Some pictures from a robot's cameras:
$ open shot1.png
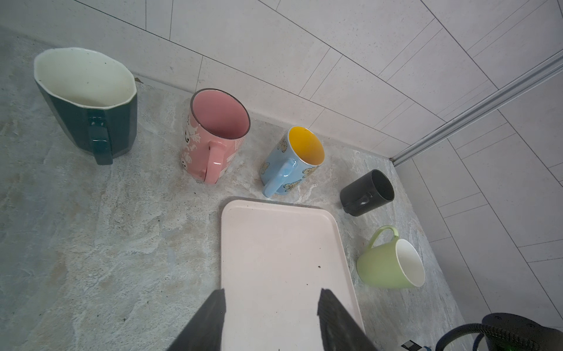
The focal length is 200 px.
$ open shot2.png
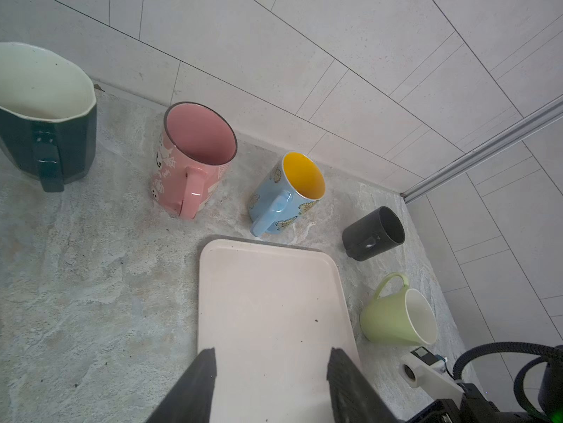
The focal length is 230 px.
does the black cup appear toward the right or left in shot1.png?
Right.

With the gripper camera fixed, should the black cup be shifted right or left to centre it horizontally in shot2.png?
Left.

